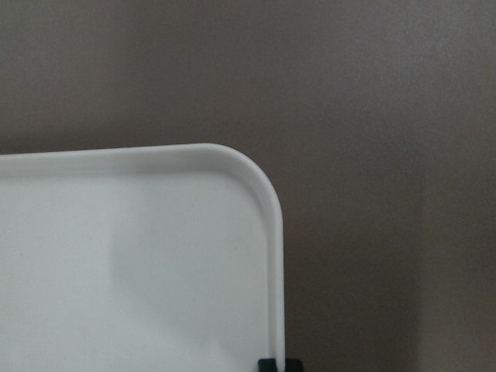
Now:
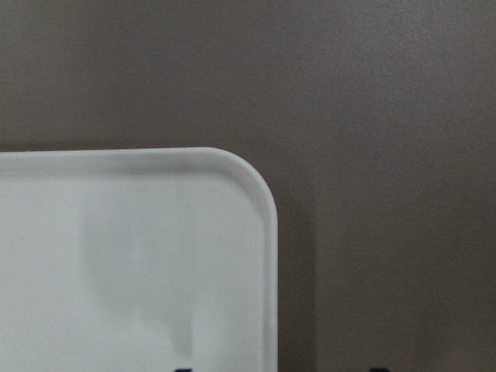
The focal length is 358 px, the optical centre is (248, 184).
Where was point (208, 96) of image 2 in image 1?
[274, 131]
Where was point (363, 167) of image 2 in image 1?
[411, 197]
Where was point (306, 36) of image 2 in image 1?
[361, 82]
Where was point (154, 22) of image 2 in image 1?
[228, 66]
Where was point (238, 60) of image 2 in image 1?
[301, 101]
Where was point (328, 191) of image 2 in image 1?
[379, 217]
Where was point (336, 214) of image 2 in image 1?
[387, 237]
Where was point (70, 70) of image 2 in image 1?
[153, 106]
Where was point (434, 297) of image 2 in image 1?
[473, 313]
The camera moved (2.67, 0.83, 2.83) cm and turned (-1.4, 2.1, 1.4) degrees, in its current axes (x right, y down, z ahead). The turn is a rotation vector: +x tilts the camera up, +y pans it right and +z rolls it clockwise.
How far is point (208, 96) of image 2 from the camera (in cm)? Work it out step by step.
In image 1: (274, 131)
Lens distortion: small
Without the rotation = (274, 131) rotated by (1.4, -2.1, -1.4) degrees = (260, 122)
Disparity in x = 260 − 208 = 52 px
Pixels from centre = 260 − 248 = 12 px
Depth = (focal length × move right − pixels from centre × move ahead) ÷ disparity = (358 × 2.67 − 12 × 2.83) ÷ 52 = (955.86 − 33.96) ÷ 52 = 921.9 ÷ 52 = 17.7 cm
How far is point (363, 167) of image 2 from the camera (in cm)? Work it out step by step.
In image 1: (411, 197)
Lens distortion: small
Without the rotation = (411, 197) rotated by (1.4, -2.1, -1.4) degrees = (396, 184)
Disparity in x = 396 − 363 = 33 px
Pixels from centre = 396 − 248 = 148 px
Depth = (focal length × move right − pixels from centre × move ahead) ÷ disparity = (358 × 2.67 − 148 × 2.83) ÷ 33 = (955.86 − 418.84) ÷ 33 = 537.02 ÷ 33 = 16.3 cm
